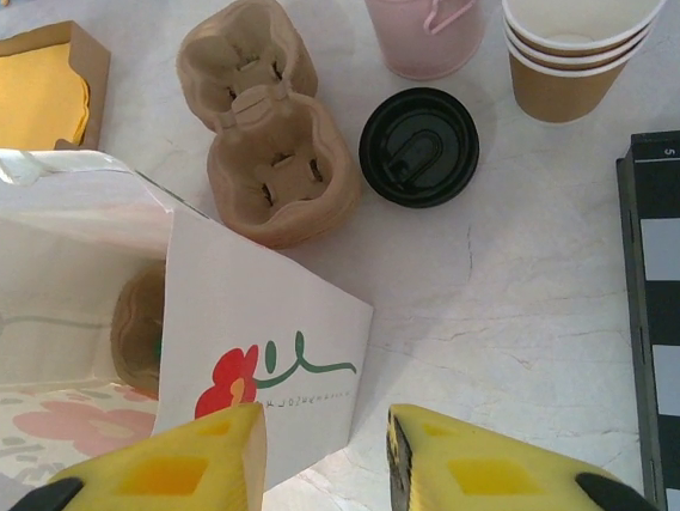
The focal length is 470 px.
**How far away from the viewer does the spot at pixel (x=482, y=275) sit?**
Around 36.7 cm.

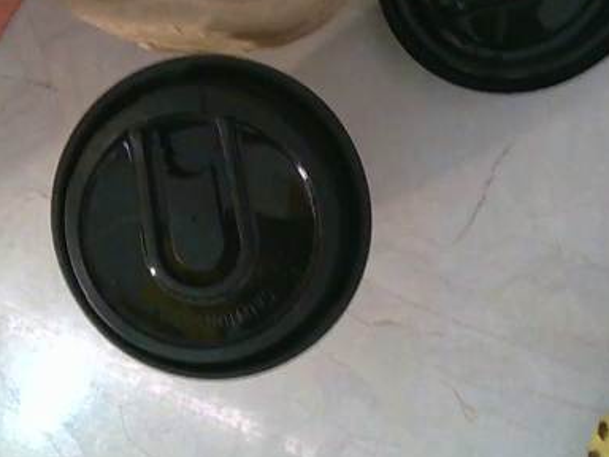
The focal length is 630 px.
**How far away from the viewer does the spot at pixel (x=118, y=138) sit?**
Around 15.5 cm.

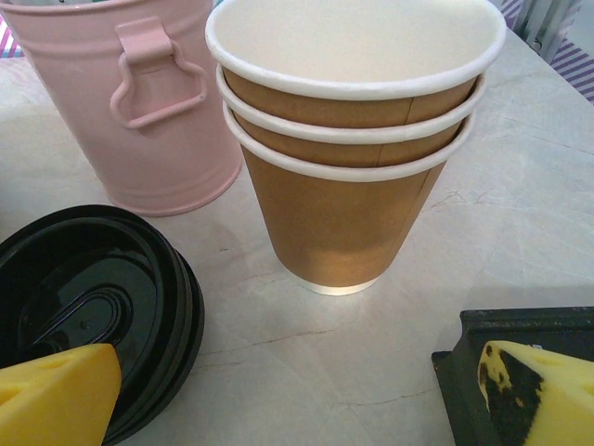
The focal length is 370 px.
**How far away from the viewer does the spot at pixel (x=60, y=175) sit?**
Around 24.7 cm.

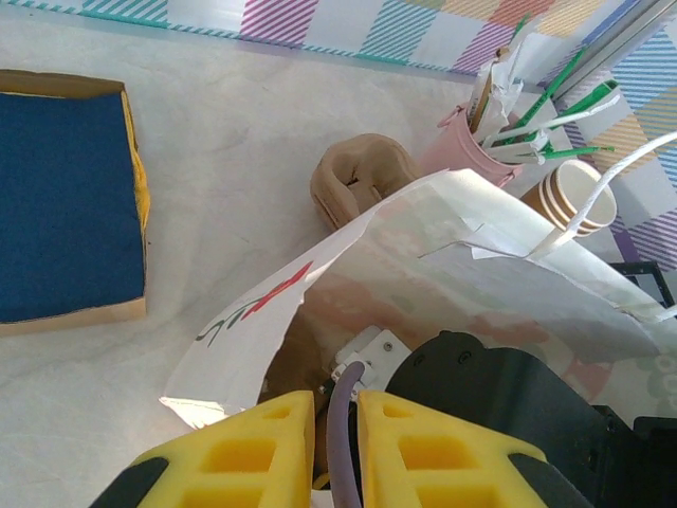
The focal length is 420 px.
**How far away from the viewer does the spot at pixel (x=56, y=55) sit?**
Around 41.9 cm.

